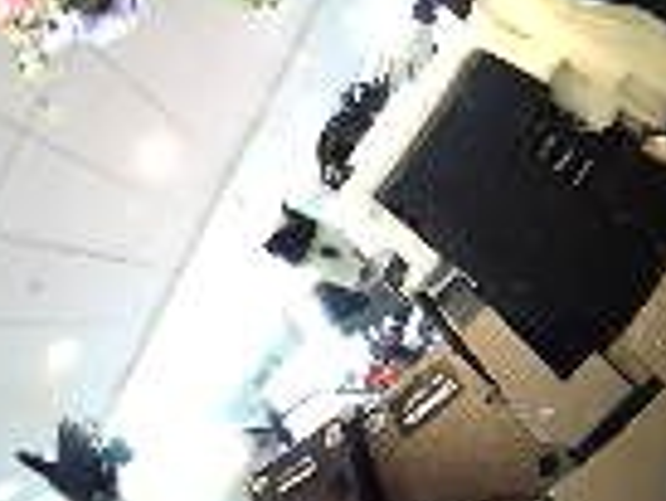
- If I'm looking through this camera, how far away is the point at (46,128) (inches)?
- About 58.8 inches.
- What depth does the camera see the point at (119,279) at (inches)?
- About 103.9 inches.
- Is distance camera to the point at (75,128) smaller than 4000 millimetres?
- Yes.
